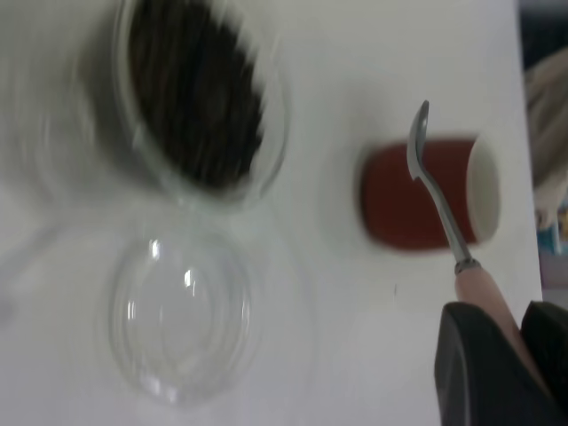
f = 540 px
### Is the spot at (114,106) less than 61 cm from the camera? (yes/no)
yes

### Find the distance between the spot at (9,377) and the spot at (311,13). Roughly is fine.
30 cm

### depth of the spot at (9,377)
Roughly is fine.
22 cm

